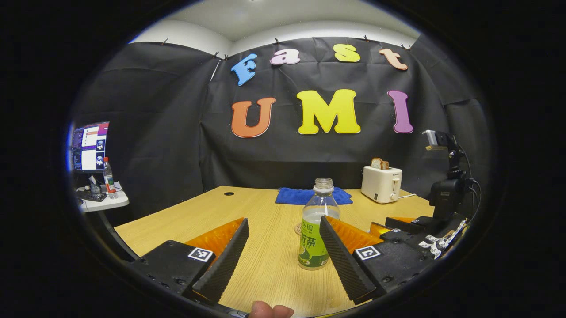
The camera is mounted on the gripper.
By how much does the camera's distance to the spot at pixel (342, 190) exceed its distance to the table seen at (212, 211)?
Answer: My estimate is 19.5 cm.
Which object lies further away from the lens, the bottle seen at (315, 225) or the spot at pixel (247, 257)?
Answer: I think the spot at pixel (247, 257).
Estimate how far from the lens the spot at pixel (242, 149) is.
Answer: I'd estimate 78.6 cm.
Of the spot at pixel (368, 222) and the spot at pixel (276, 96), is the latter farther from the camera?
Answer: yep
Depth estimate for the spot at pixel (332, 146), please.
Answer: It's 67.4 cm away.
